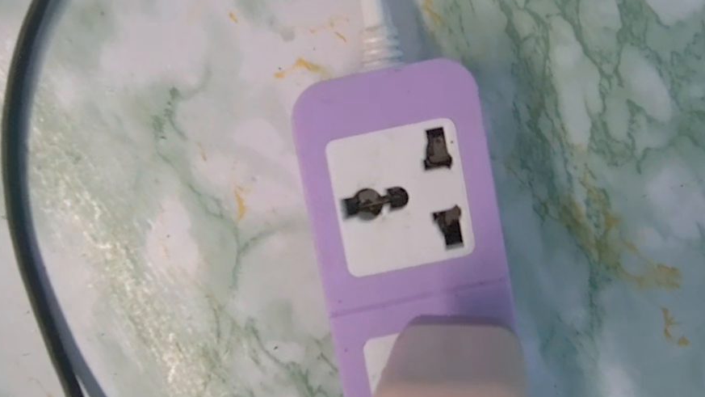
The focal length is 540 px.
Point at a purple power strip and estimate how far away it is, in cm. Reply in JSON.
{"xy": [354, 105], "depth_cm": 13.4}
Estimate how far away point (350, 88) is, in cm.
13.4
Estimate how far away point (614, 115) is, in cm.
16.5
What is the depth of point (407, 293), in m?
0.137
